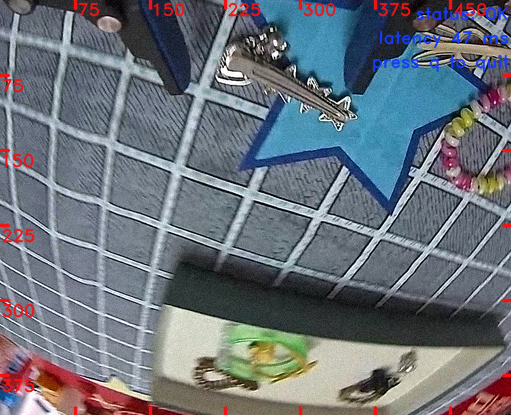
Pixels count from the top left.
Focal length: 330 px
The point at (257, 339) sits 0.227 meters from the camera.
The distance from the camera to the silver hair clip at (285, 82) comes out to 0.129 meters.
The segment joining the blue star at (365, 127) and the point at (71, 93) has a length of 0.151 meters.
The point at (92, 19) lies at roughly 0.066 meters from the camera.
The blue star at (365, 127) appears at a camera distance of 0.145 meters.
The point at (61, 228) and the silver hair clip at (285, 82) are 0.179 meters apart.
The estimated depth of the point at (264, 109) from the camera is 0.144 meters.
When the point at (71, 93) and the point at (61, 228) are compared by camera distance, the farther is the point at (61, 228).
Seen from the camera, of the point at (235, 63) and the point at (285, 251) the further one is the point at (285, 251).
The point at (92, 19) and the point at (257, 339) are 0.220 meters apart.
